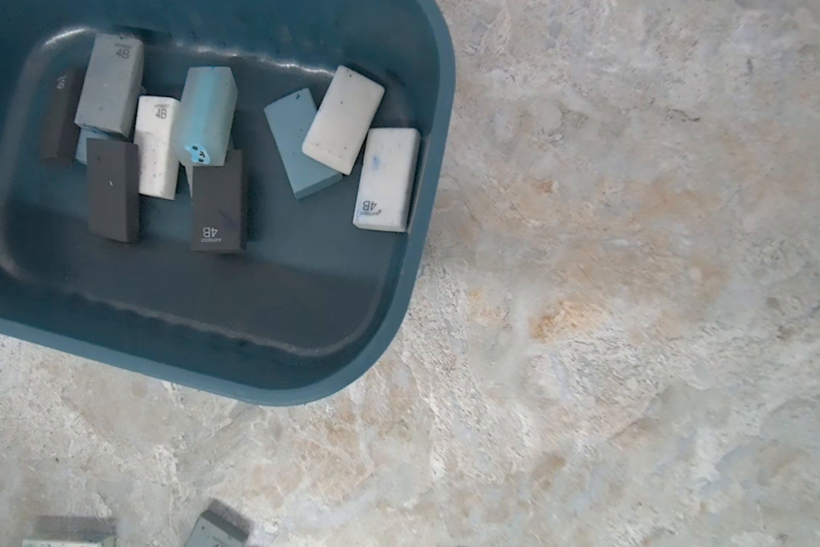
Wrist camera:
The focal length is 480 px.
> Where along the depth axis is the small white eraser at (351, 101), counting from the camera? Answer in a sentence.
The small white eraser at (351, 101) sits about 22.7 centimetres away.
> Check the length of the small white eraser at (351, 101). Tell me briefly.
Approximately 4.5 centimetres.
> How wide is the small white eraser at (351, 101), so I know how far to open the claw? Tell me briefly.
About 2.4 centimetres, judging by the image.
